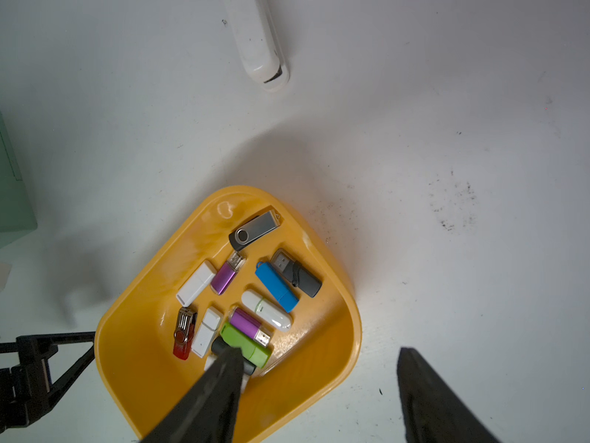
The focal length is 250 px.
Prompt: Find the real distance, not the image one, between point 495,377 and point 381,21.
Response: About 29.9 cm.

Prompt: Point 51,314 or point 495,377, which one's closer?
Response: Point 495,377.

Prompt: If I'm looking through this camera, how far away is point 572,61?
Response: About 16.8 cm.

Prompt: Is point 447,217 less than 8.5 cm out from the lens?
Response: No.

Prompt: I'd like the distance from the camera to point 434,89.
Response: About 19.7 cm.

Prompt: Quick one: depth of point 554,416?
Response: About 19.0 cm.

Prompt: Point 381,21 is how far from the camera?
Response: About 20.5 cm.

